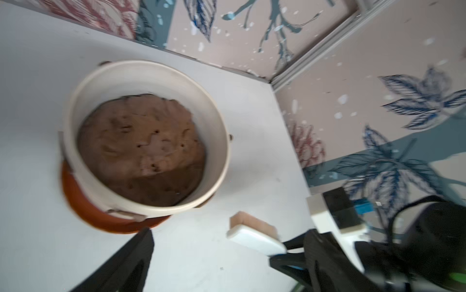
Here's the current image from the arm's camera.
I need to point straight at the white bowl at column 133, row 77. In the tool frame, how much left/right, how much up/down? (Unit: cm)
left: 14.2, up: 5.9

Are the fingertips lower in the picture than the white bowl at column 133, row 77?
yes

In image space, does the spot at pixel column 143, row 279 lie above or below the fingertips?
below

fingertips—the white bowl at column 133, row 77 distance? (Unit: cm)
24.8

